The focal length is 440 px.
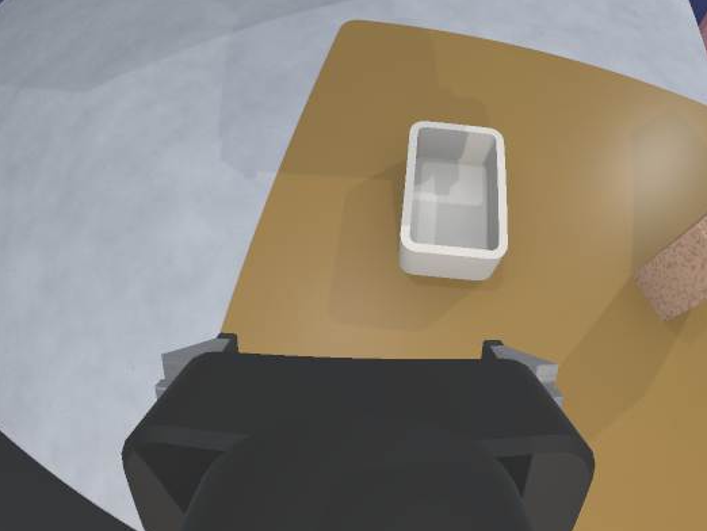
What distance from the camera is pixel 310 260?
0.300 metres

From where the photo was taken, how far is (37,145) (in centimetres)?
37.1

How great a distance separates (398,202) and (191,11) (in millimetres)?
351

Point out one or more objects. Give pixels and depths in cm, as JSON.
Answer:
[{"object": "tray", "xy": [454, 202], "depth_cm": 30.6}, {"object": "box", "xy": [704, 258], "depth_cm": 20.2}]

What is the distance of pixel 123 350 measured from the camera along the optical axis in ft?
0.938

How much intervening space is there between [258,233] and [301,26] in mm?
234

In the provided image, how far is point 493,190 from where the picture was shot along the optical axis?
281 mm

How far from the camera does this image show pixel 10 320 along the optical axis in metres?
0.301

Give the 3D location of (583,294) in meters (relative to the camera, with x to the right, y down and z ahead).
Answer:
(0.160, 0.021, 0.277)

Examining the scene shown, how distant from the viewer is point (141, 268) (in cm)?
30.8

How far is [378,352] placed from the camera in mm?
274

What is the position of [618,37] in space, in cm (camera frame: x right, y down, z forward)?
(29.0, -24.9, 37.3)

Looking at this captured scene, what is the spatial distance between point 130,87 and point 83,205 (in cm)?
13.9

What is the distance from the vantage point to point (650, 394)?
24.6 cm
